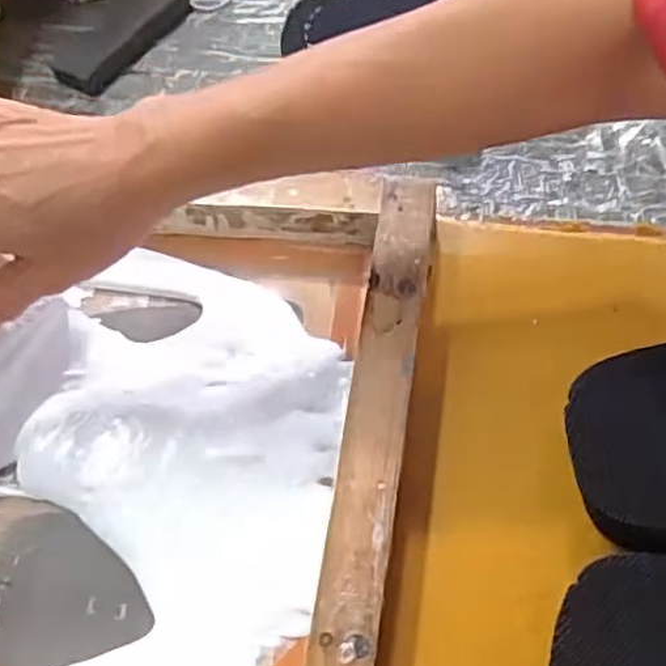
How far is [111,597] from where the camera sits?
362mm

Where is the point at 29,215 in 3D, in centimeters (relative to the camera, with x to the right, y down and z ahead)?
(-11.8, -4.7, 30.4)

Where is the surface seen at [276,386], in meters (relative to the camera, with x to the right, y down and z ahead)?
(-0.027, 0.029, 0.394)

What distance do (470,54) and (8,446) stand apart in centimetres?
30.0

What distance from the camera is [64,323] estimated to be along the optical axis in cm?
40.8

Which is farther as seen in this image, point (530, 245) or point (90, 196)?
point (530, 245)

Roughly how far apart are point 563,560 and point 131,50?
1.554 ft

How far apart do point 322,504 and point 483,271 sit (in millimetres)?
158

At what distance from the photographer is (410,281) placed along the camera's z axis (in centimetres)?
38.1

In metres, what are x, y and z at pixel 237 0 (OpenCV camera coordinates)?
(-0.072, -0.263, 0.592)

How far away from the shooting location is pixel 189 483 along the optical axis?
376mm

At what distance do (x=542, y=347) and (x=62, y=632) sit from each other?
0.276 metres

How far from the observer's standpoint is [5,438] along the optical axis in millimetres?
396

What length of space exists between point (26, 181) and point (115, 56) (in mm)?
305

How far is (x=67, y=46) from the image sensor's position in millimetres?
579

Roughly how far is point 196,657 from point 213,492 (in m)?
0.076

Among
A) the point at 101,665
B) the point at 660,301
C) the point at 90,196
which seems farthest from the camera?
the point at 660,301

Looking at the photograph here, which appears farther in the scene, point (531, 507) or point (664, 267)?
point (664, 267)

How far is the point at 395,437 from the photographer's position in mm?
348

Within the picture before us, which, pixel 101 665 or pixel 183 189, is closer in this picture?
pixel 183 189

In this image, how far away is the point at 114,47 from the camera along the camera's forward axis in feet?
1.893

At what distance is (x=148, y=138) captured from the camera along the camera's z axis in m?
0.305

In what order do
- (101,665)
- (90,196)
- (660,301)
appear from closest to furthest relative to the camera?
(90,196) < (101,665) < (660,301)
